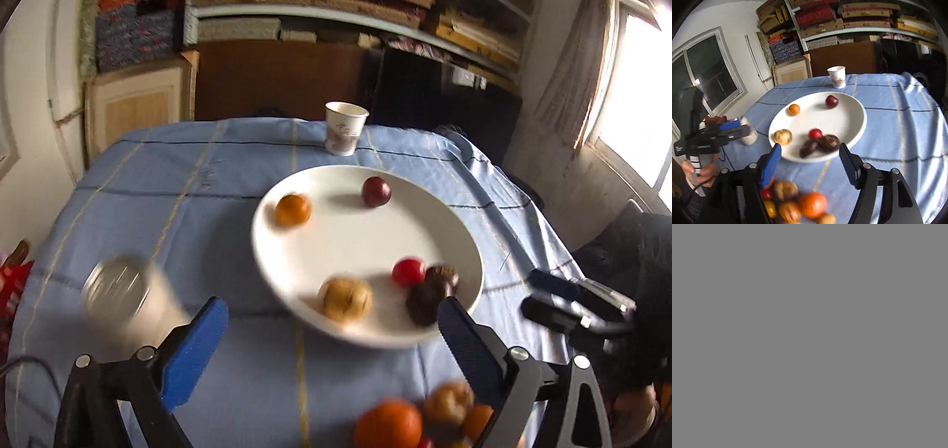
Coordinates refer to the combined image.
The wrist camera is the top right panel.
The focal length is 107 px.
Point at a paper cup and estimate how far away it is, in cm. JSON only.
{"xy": [837, 77], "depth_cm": 39.3}
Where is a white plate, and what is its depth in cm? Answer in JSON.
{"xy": [854, 110], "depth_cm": 26.6}
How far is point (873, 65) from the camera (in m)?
0.900
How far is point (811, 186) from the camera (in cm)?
17.0
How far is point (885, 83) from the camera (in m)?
0.358
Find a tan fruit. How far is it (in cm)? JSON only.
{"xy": [782, 137], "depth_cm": 23.2}
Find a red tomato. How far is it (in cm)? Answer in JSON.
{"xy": [815, 134], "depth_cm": 22.6}
